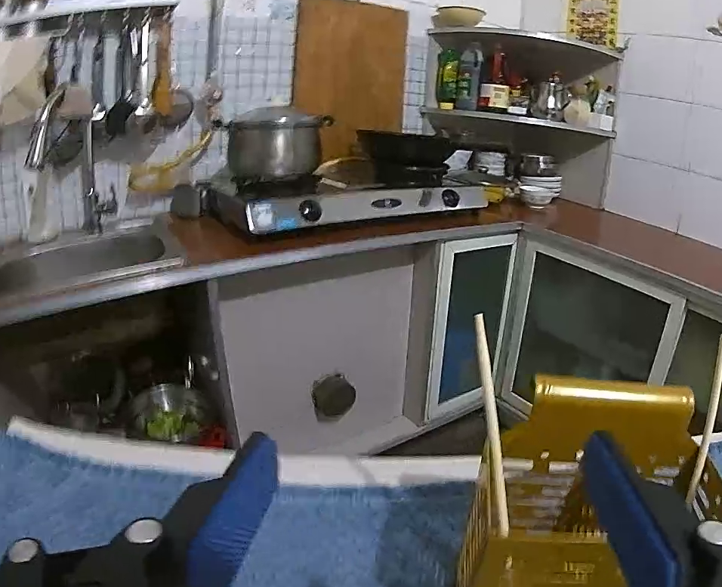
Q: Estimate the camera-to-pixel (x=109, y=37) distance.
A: 39.6 inches.
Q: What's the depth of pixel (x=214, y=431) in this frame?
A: 43.4 inches.
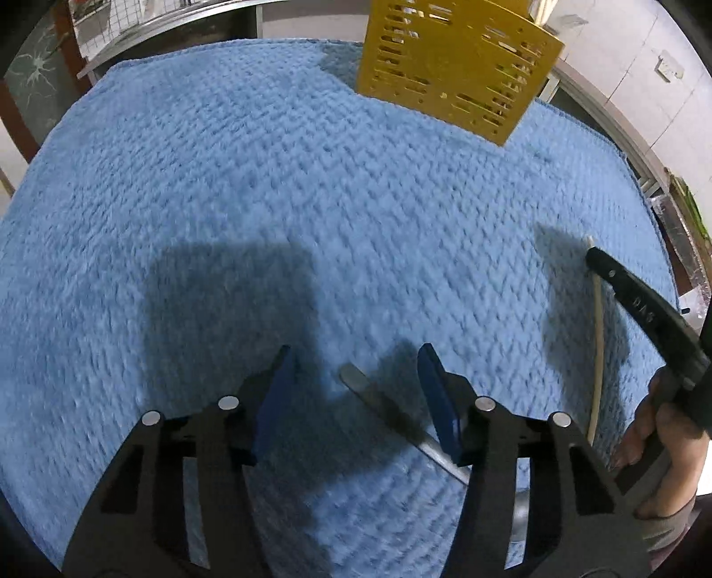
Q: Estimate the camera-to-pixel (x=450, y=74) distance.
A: 6.6 inches.
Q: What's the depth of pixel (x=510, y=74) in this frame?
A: 5.8 inches.
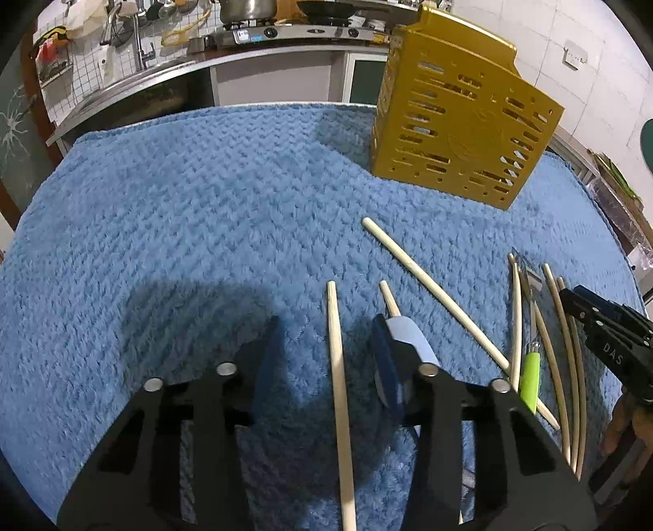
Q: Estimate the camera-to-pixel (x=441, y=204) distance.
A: 7.8 inches.
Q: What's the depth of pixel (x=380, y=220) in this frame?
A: 7.0 inches.
